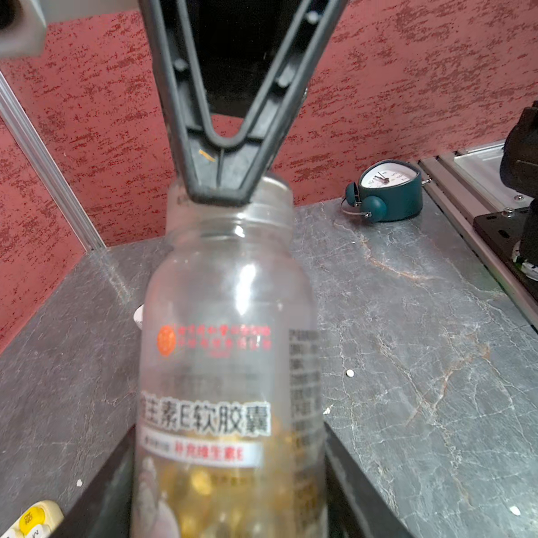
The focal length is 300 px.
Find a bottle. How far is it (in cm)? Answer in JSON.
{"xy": [229, 427], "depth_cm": 6.3}
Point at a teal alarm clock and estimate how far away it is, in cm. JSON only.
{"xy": [385, 195], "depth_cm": 42.8}
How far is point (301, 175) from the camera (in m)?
0.61
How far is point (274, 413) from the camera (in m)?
0.07
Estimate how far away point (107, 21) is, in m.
0.51
